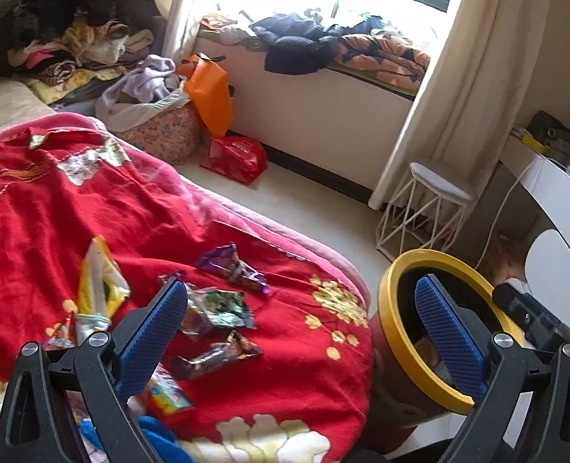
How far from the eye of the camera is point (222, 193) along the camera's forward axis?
4.256 feet

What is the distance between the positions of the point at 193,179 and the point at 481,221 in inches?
58.37

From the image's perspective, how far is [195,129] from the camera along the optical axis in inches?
52.97

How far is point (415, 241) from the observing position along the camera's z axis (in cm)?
129.8

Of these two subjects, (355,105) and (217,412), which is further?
(355,105)

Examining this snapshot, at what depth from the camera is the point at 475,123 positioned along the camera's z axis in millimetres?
983

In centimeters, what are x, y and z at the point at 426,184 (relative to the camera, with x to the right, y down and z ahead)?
(52.9, -16.9, 94.3)

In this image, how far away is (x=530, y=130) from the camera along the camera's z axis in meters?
0.873

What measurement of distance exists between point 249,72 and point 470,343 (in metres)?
1.630

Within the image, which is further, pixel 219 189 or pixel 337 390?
pixel 219 189

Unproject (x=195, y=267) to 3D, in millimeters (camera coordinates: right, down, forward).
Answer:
(-97, 40, 292)

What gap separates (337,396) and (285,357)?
6.3cm

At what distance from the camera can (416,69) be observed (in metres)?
1.050

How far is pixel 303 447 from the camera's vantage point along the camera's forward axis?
175mm

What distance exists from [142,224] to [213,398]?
0.212m

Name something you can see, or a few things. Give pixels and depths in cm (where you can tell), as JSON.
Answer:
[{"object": "green wrapper", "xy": [220, 307], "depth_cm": 25.5}, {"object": "purple wrapper", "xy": [232, 268], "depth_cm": 29.4}, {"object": "yellow packet", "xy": [99, 280], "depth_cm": 20.7}, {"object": "red floral blanket", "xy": [24, 234]}, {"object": "dark wrapper", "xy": [216, 355], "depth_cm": 20.5}]

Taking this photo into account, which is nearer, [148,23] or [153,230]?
[153,230]

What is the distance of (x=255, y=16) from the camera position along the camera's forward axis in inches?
58.65
